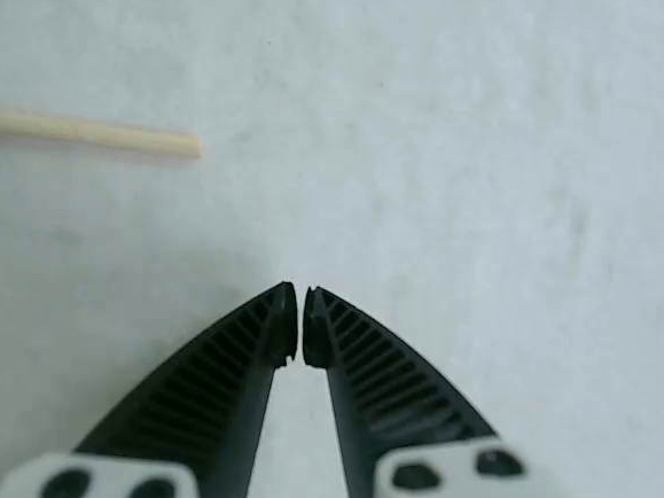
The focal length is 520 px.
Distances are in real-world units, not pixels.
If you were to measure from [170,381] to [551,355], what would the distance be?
0.193 meters

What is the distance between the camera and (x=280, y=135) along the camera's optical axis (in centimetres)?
18.0

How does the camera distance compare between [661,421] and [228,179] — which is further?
[661,421]

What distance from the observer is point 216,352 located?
106 millimetres

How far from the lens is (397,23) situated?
0.194 metres

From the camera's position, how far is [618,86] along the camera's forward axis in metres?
0.236

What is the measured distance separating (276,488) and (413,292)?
8.9cm

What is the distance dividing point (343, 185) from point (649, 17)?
0.165m

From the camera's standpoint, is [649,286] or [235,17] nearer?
[235,17]

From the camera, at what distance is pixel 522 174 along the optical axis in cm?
22.3

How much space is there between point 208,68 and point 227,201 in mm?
44

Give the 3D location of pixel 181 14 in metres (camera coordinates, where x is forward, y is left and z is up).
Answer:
(0.165, 0.048, 0.075)

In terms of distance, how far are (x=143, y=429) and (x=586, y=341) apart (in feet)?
0.719

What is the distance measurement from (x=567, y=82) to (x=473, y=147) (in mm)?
55

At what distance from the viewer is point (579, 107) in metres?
0.230

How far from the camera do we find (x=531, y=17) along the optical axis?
0.215 meters

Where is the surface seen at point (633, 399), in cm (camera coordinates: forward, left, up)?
(26.1, -14.8, -7.4)

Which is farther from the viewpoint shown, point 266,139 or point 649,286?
point 649,286

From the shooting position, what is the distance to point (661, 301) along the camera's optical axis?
0.858ft

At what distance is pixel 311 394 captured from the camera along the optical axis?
194 mm

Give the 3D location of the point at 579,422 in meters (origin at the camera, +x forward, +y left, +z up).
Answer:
(0.249, -0.116, -0.081)
